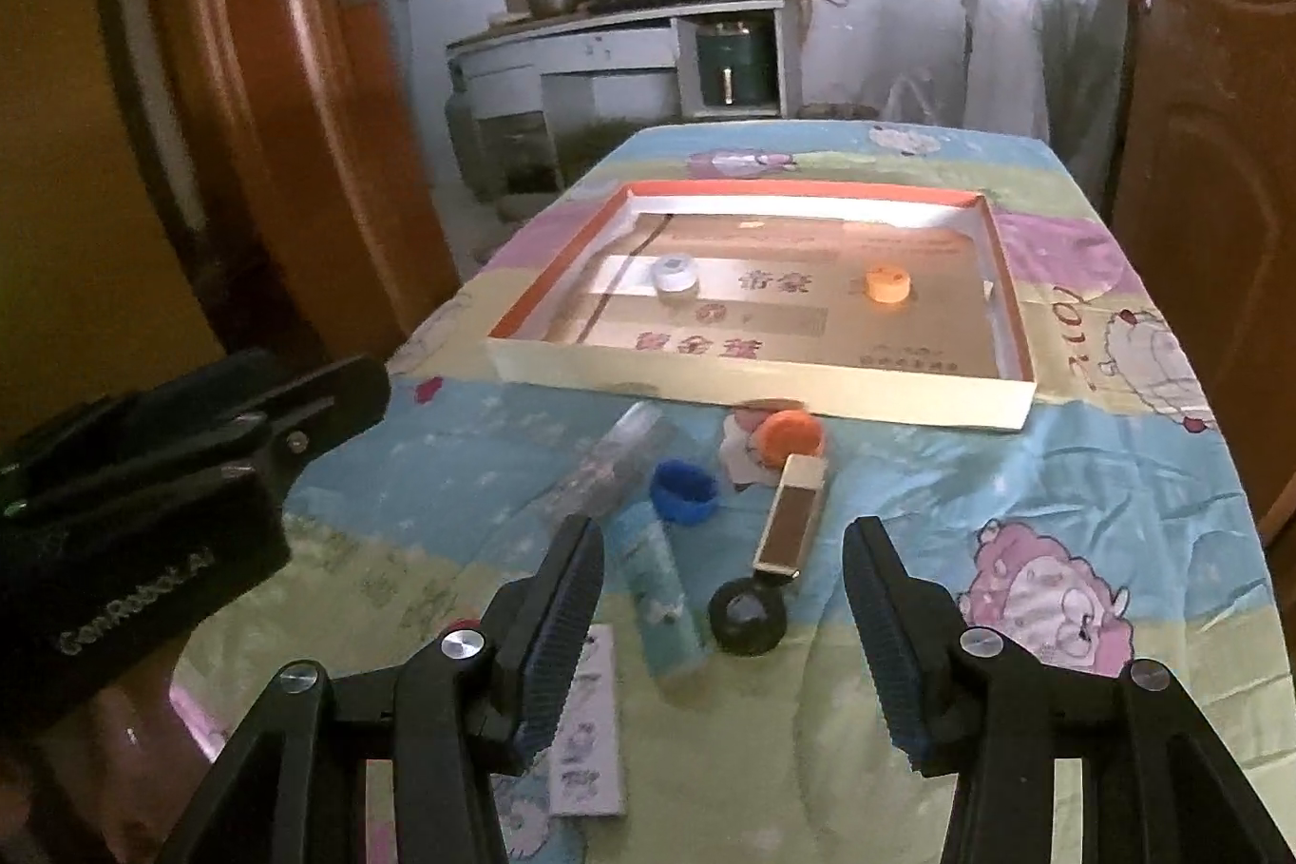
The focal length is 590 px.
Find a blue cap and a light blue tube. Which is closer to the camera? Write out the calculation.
Blue cap: pixel (683, 492), depth ~ 26.0 cm
Light blue tube: pixel (657, 592), depth ~ 21.6 cm
Compare the depths: 21.6 < 26.0
Closer to the camera: light blue tube
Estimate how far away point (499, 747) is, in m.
0.06
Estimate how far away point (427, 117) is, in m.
2.43
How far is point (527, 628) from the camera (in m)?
0.08
